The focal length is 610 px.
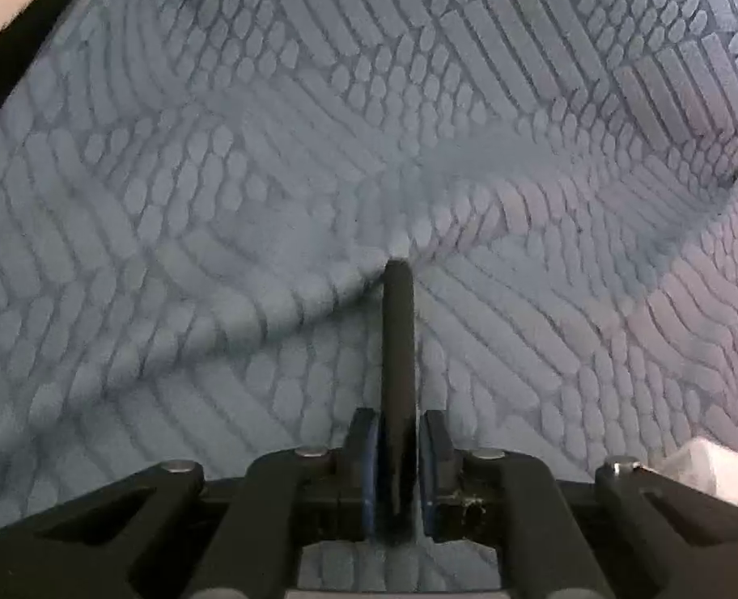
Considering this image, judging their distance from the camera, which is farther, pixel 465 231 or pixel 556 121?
pixel 556 121

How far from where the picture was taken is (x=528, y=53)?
0.937ft

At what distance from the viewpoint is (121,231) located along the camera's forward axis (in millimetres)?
191

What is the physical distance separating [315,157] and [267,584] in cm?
19.9

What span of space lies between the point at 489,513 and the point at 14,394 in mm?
133

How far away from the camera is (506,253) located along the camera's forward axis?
24.0 cm

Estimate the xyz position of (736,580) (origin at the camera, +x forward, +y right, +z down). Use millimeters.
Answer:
(56, 42, 34)

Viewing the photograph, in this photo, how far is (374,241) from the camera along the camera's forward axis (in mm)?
221

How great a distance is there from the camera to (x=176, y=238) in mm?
197

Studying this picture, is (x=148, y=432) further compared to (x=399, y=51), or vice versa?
(x=399, y=51)

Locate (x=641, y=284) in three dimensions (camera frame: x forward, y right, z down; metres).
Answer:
(0.252, 0.120, -0.006)

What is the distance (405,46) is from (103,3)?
5.63 inches

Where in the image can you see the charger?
(735, 480)

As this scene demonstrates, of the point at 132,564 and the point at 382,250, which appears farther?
the point at 382,250

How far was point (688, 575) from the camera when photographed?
59 millimetres

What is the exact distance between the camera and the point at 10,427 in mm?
146

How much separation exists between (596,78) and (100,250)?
0.256 m

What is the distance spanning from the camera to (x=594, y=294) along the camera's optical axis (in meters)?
0.239
